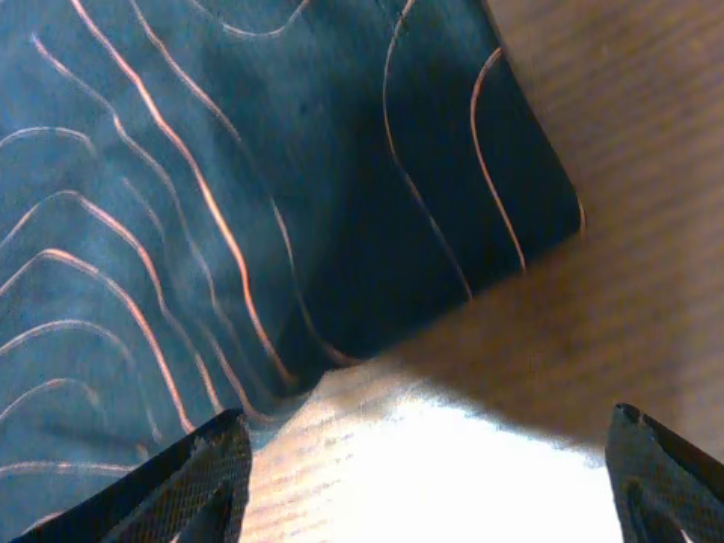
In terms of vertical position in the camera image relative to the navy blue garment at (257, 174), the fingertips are further down.
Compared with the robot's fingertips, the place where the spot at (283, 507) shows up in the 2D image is lower.
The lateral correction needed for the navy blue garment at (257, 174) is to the left.
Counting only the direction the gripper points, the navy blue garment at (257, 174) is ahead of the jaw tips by 5.0 cm.
